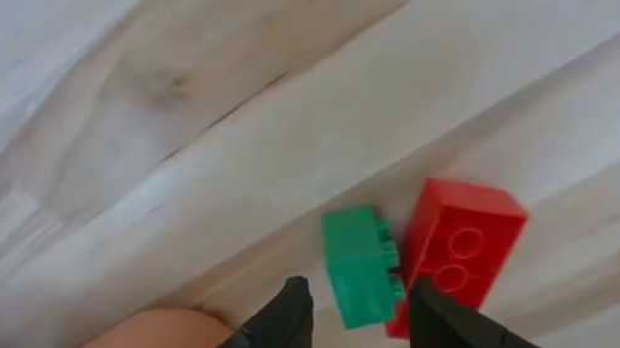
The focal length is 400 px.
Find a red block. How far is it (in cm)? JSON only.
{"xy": [471, 216], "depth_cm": 13.3}
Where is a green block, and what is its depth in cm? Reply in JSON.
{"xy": [361, 252], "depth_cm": 13.2}
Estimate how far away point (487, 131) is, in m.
0.14
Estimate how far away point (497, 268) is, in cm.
14.3
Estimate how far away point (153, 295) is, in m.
0.17
